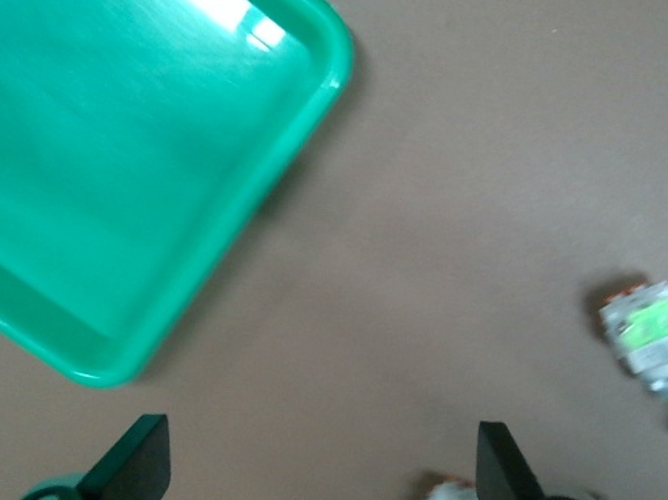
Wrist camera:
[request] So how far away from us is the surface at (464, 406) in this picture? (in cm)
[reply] 32.3 centimeters
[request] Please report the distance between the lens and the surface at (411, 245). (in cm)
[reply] 29.9 centimeters
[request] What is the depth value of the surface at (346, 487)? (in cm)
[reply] 34.4 centimeters
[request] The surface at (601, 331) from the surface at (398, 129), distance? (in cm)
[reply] 17.0 centimeters
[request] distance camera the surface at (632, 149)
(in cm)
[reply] 27.6 centimeters
